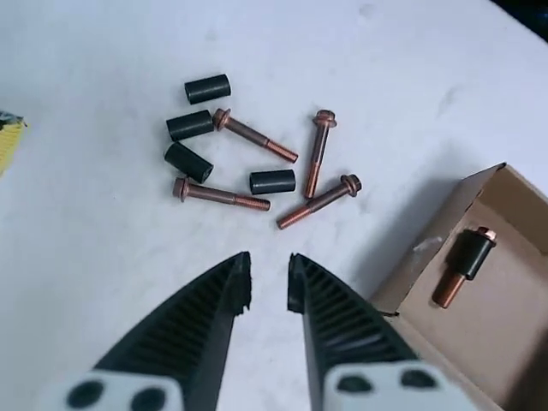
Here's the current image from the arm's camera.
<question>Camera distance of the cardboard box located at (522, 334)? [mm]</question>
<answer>316</answer>
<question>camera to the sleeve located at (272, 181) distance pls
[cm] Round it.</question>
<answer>30</answer>
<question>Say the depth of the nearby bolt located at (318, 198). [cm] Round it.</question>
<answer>31</answer>
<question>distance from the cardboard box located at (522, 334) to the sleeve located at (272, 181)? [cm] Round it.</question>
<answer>24</answer>
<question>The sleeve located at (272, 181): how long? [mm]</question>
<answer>36</answer>
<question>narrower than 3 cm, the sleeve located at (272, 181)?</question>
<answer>yes</answer>
